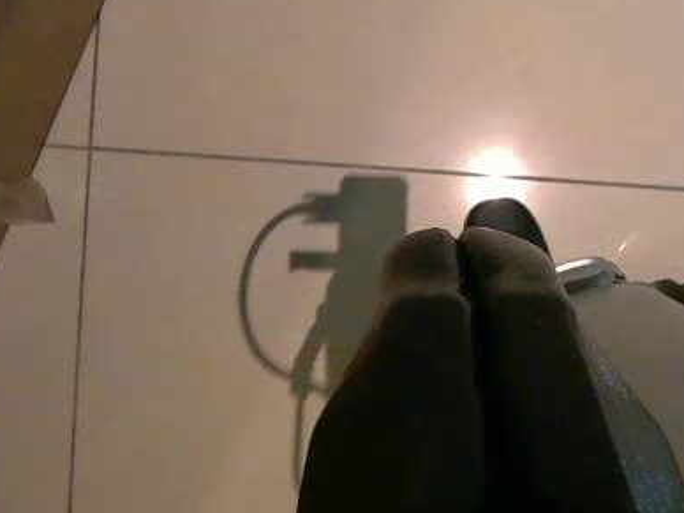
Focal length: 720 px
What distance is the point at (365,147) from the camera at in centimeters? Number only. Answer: 63.3
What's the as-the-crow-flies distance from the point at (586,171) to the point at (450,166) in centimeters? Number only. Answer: 11.9
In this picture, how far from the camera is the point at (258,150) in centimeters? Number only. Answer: 64.6
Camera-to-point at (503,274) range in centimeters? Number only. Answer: 7.9
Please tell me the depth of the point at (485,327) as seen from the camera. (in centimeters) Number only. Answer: 7.2
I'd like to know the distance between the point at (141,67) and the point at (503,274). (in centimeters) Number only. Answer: 63.4
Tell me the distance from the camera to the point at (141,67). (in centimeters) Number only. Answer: 65.6
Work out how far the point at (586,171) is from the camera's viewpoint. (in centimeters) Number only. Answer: 60.8
